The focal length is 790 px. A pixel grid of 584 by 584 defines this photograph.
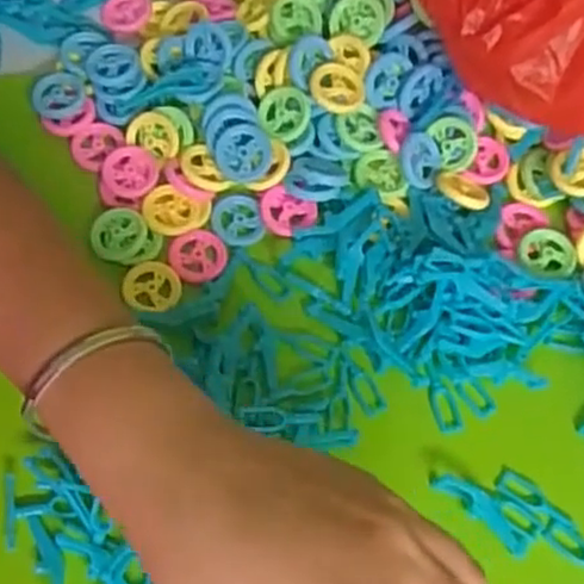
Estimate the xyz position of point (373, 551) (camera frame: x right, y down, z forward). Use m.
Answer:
(0.024, 0.077, 0.234)

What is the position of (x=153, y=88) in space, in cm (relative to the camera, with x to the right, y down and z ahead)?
(-7.6, -10.8, 43.2)

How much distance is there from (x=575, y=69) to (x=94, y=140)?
23.7 cm

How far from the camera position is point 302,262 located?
0.415 metres

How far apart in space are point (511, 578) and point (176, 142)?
272 mm

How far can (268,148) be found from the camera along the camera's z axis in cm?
42.4

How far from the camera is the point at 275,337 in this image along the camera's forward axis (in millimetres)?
400

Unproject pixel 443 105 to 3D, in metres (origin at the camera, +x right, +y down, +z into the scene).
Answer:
(0.080, -0.099, 0.454)

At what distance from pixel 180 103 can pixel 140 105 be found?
0.022 meters

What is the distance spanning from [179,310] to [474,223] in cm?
16.3

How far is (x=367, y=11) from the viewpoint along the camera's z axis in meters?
0.453

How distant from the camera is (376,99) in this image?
1.482ft

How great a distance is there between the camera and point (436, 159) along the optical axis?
0.449 metres

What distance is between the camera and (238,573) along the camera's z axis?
229 millimetres

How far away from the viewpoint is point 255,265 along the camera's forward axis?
410 millimetres

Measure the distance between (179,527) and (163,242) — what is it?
201 millimetres

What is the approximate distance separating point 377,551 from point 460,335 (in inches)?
7.21

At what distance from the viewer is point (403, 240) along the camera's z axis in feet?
1.400
